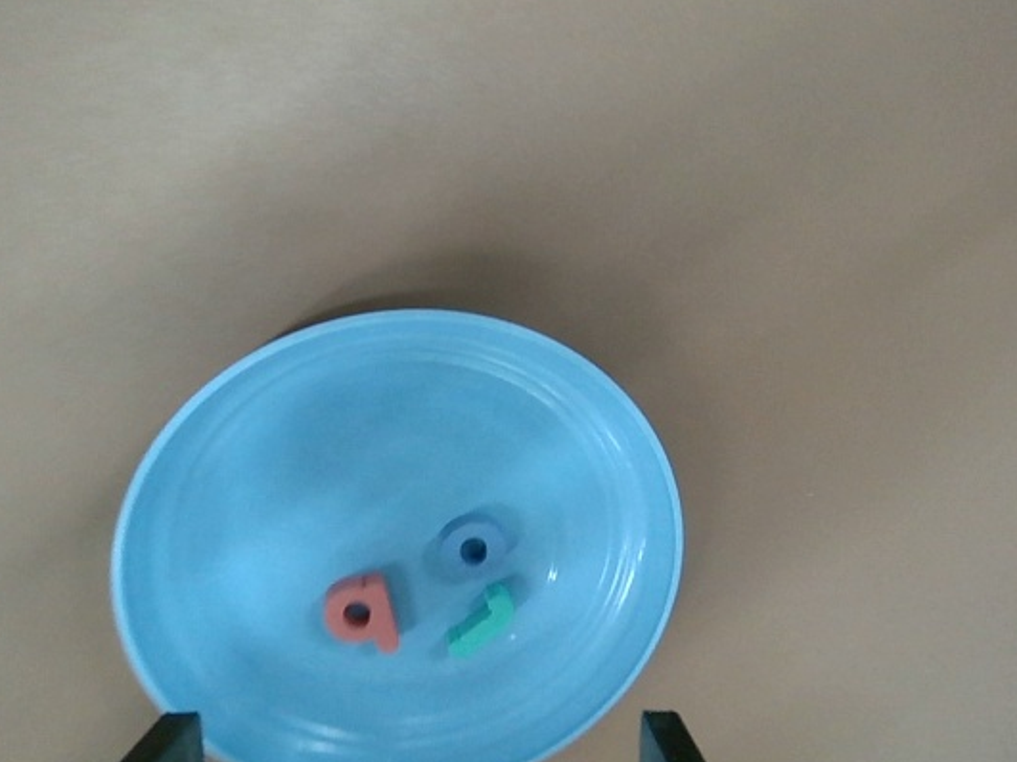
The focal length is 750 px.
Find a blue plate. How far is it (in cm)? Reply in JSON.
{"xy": [441, 452], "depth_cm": 26.2}
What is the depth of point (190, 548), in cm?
25.3
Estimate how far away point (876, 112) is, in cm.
25.1
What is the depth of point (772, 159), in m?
0.251
